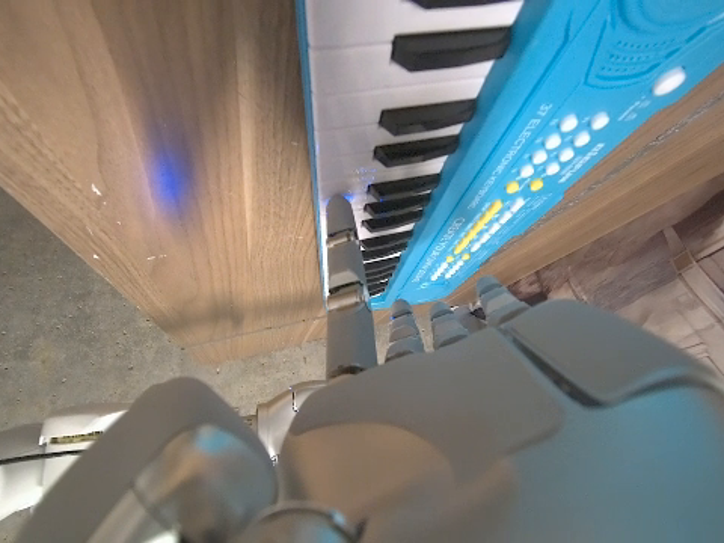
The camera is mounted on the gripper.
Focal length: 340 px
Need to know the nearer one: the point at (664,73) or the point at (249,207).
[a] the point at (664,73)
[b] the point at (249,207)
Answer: [a]
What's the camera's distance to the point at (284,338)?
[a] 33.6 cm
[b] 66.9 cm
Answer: [b]
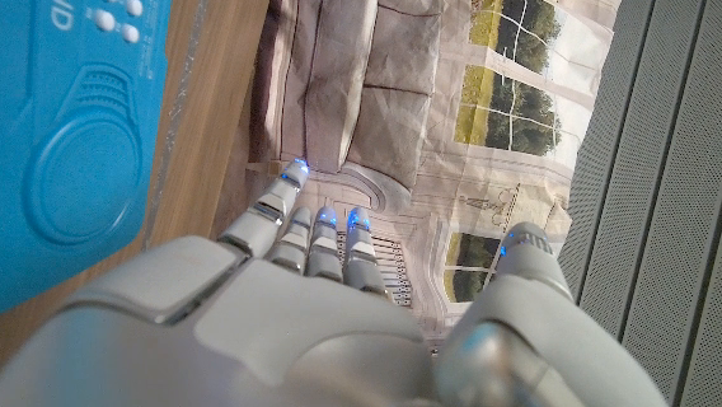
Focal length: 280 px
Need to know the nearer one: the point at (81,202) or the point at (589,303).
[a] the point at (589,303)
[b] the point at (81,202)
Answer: [b]
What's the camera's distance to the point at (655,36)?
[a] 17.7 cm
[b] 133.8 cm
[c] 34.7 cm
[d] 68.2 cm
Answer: [b]
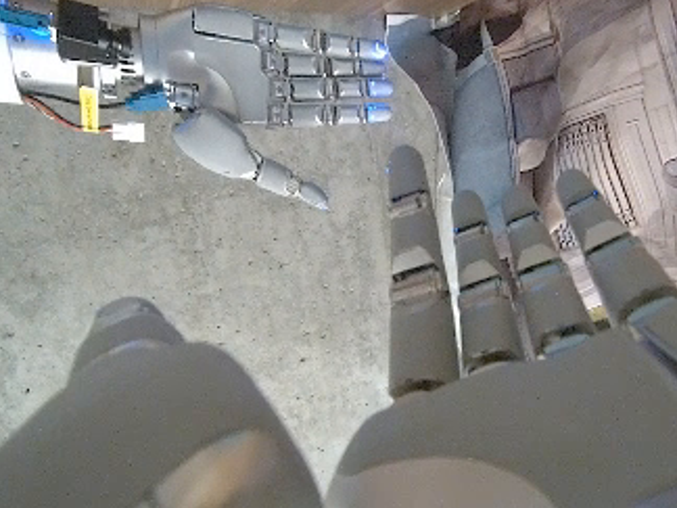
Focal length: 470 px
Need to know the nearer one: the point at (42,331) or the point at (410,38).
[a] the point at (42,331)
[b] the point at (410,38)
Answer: [a]
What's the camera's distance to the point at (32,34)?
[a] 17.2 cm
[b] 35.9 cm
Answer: [b]
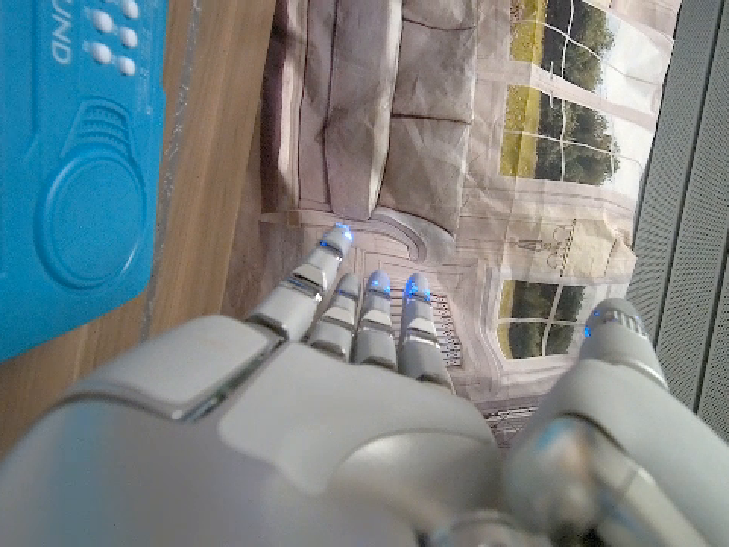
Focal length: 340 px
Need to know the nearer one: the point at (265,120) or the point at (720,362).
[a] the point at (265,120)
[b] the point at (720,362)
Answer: [a]
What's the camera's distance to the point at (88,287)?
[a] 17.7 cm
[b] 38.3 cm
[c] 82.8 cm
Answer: [a]
